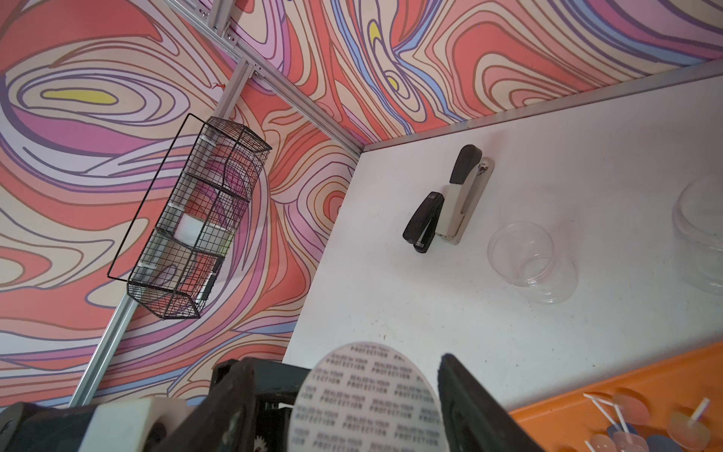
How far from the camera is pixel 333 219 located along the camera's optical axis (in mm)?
822

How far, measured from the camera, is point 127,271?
533 mm

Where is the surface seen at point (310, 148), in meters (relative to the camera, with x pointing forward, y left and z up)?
(0.751, 0.114, 0.214)

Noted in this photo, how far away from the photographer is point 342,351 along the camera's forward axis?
0.306 ft

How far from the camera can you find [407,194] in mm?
573

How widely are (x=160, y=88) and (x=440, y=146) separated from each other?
615 millimetres

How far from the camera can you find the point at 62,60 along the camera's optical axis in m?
0.459

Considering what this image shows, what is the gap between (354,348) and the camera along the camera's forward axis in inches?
3.70

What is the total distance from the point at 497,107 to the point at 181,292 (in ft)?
2.495

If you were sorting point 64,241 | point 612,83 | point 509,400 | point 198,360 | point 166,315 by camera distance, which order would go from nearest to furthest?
point 509,400, point 612,83, point 166,315, point 64,241, point 198,360

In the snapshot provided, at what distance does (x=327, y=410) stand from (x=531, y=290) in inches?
13.69

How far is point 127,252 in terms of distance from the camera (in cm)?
53.1

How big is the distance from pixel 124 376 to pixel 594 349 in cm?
82.5

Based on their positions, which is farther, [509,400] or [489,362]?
[489,362]

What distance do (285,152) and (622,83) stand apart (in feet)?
2.190

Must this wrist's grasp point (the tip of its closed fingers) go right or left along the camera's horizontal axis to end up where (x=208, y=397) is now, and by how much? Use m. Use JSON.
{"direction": "left", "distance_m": 0.042}

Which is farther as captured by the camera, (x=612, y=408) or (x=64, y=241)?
(x=64, y=241)

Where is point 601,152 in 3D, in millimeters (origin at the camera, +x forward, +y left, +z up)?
(331, -331, 89)

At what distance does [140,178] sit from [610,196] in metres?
0.795

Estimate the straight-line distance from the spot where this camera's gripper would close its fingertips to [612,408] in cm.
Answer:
30.7

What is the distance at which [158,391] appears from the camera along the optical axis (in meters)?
0.591

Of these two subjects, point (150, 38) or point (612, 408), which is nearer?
point (612, 408)

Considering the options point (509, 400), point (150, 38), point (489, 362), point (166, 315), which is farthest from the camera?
point (150, 38)

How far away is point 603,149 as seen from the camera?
330 mm

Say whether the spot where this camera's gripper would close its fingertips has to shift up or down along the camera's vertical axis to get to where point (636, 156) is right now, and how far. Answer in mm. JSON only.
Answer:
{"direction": "up", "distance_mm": 127}

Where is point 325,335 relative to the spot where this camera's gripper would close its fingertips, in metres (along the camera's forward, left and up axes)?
(0.499, 0.058, -0.189)

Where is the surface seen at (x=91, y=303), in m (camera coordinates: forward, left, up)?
(0.510, 0.520, -0.147)
